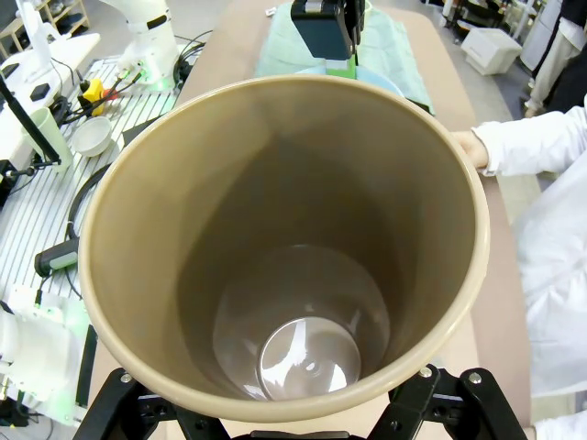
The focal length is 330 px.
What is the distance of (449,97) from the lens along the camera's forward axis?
0.608 metres

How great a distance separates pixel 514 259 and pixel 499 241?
0.038m

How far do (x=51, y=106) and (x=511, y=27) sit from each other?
3.837 meters

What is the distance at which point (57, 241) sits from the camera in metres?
0.596

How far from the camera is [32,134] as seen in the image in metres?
0.506

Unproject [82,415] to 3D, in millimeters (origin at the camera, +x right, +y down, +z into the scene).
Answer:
(-377, 330, 437)

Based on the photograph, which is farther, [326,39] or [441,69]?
[441,69]

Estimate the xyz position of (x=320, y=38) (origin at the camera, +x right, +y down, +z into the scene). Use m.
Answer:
(0.015, -0.113, 0.174)

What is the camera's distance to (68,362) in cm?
46.2

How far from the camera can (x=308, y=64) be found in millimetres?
626

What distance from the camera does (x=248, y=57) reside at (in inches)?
25.67

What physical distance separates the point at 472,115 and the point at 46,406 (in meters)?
1.003

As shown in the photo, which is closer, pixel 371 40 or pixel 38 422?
pixel 38 422

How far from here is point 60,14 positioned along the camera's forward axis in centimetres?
207.5

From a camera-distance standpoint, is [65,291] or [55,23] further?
[55,23]

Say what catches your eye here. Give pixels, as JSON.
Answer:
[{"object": "cup", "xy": [284, 239]}]

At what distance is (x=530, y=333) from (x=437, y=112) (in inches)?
17.09

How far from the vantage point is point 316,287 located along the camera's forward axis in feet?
0.548
